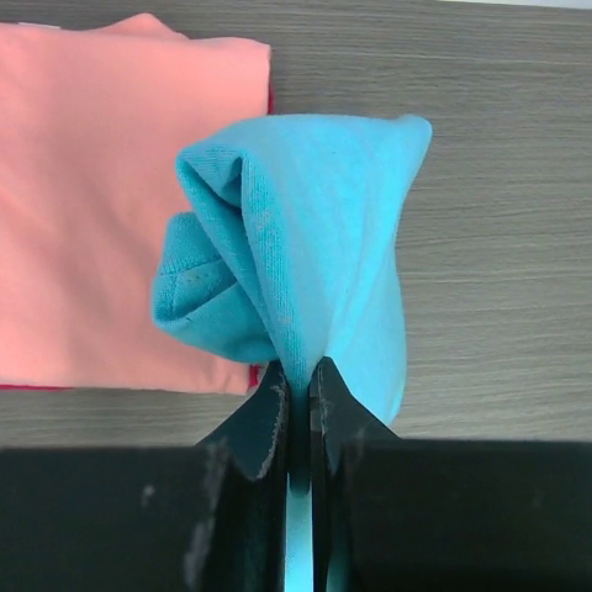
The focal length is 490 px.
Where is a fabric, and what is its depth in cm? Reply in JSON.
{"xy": [56, 130], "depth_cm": 28.8}
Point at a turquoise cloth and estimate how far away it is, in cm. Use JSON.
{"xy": [278, 270], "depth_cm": 12.8}
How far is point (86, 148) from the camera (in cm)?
29.1
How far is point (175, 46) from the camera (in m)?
0.29
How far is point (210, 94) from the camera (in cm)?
29.5
